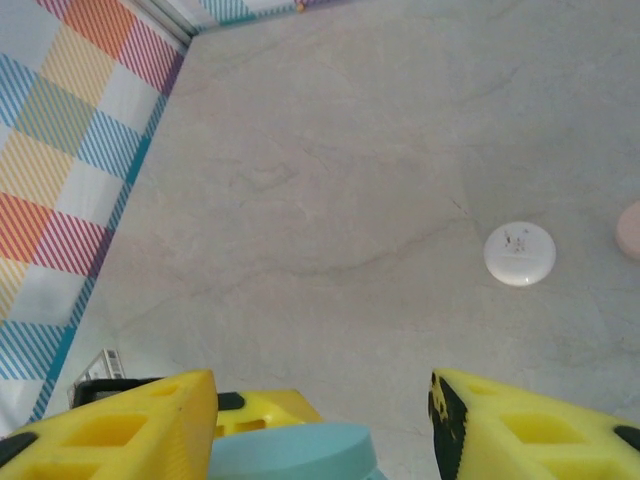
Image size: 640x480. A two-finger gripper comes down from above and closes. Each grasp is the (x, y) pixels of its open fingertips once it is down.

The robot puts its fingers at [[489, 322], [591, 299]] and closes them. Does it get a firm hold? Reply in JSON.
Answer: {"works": false, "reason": "misses"}

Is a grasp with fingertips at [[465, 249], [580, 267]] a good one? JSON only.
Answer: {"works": true}

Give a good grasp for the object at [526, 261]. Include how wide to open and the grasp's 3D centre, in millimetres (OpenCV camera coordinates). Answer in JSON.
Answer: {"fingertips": [[474, 268], [569, 244]], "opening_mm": 69, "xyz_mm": [159, 12, 304]}

